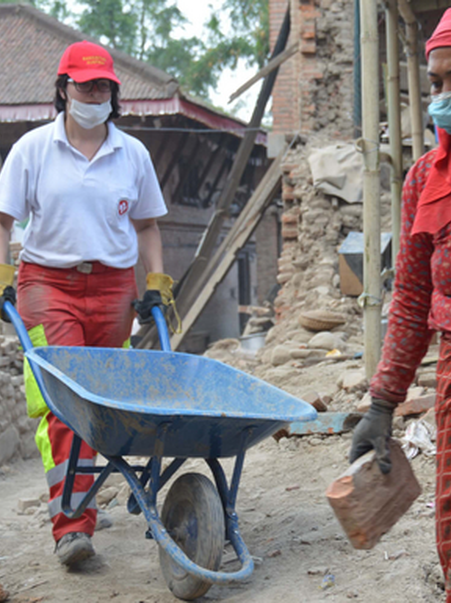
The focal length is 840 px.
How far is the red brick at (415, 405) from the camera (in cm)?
463.7
